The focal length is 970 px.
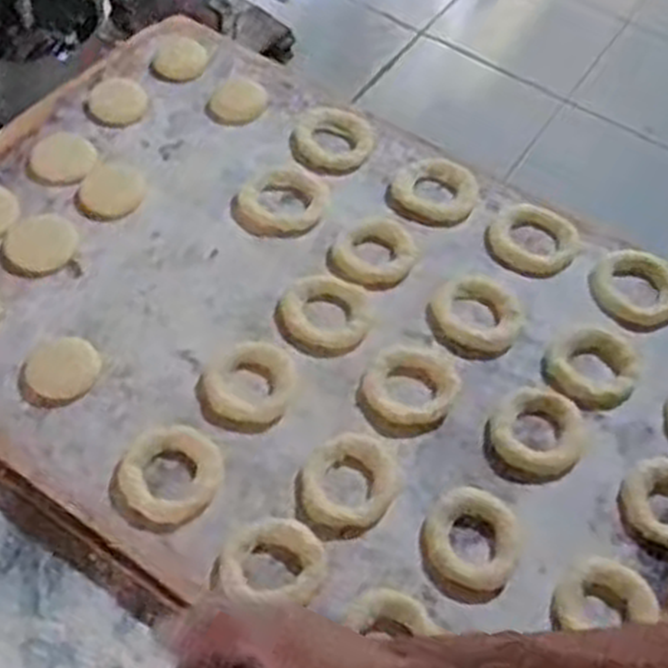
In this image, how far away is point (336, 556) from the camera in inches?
22.58

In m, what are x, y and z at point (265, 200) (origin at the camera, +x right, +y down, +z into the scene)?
(-0.052, -0.101, 0.728)

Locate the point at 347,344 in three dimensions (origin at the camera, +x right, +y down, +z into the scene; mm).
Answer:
(9, 7, 664)

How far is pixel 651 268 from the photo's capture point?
0.729 meters

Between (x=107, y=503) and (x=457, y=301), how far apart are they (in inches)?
10.98

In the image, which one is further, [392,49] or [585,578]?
[392,49]

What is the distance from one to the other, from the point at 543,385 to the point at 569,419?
28mm

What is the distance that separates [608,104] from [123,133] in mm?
1784

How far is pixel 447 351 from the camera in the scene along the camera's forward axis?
66.9 cm

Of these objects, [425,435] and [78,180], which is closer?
[425,435]

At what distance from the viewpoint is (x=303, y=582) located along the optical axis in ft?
1.848

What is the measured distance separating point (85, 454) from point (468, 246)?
316mm

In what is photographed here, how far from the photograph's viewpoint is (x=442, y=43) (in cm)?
225.7

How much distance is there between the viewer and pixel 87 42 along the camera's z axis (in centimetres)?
180.6

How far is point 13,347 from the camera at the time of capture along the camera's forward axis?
0.631 meters

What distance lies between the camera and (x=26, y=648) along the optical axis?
0.551 meters

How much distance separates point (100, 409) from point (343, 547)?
177 millimetres

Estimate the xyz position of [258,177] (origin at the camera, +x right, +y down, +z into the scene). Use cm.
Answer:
(-5.9, -12.2, 74.6)

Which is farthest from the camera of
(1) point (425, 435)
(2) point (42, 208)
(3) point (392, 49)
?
(3) point (392, 49)

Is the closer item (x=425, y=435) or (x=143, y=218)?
(x=425, y=435)

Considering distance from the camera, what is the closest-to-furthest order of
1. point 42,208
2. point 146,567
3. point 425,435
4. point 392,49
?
point 146,567, point 425,435, point 42,208, point 392,49

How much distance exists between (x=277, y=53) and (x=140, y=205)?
5.223ft

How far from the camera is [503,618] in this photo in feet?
1.868
